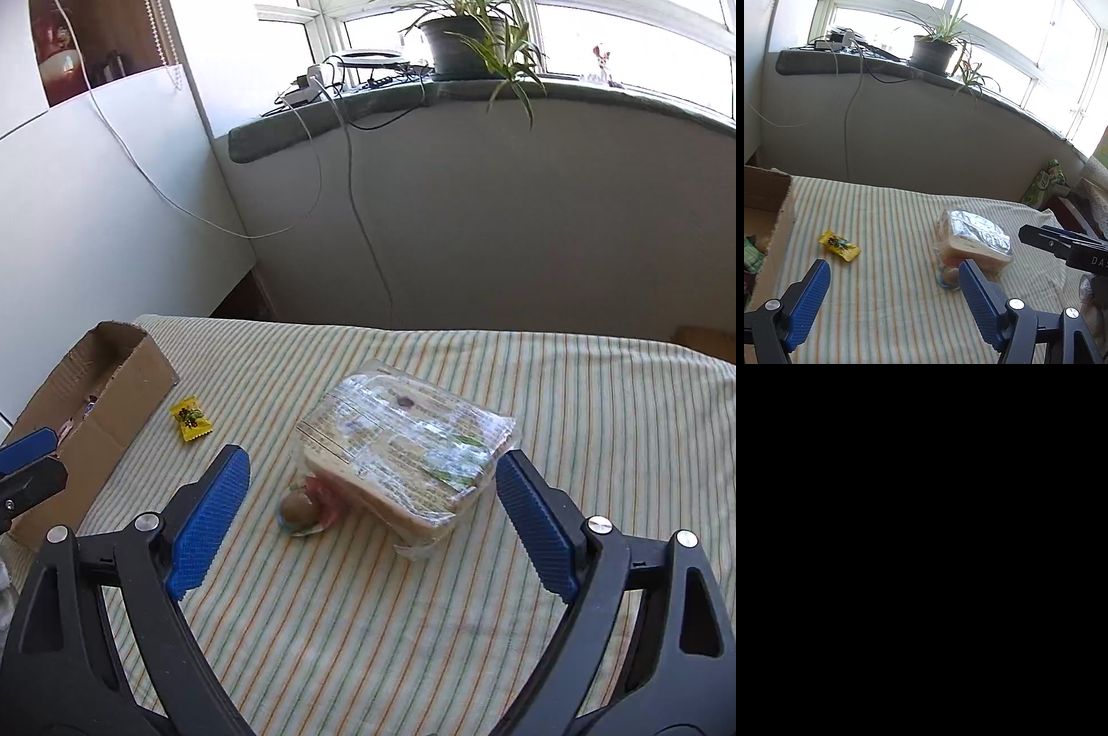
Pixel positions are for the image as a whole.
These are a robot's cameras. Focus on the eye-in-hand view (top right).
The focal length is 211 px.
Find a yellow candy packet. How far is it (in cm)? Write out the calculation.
Position in the image: (839, 245)
Edge pixels: (821, 234), (856, 257)
Span in the image = √((856 - 821)² + (257 - 234)²) = 42 px
Real span ≈ 4.9 cm
Depth = focal length · real span / span in the image = 211 · 4.9 / 42 = 24.6 cm
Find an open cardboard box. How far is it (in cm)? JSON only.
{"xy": [779, 215], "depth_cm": 17.0}
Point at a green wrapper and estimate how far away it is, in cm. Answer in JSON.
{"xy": [747, 254], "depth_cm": 16.5}
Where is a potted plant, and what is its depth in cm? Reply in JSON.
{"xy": [935, 49], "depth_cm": 49.8}
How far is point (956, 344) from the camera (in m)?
0.183
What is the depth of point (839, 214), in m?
0.282
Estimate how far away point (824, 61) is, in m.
0.461
